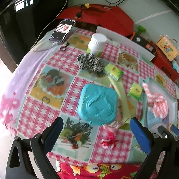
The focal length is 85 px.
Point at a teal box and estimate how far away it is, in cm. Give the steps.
Location: (97, 104)
Edges: (94, 125), (102, 85)
Size in pixels = sqrt((102 - 94)**2 + (125 - 85)**2) = 41 px
Actual size ~ 8.5 cm
Distance from the camera = focal length * actual size / size in pixels = 85 * 8.5 / 41 = 17.6 cm
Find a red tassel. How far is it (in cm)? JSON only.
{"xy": [109, 140], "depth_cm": 20.6}
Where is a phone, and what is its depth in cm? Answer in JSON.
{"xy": [62, 30], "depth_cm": 29.1}
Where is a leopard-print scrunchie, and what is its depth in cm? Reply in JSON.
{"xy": [90, 64], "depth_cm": 27.0}
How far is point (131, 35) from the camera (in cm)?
38.4
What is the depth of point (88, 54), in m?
0.258
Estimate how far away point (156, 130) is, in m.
0.273
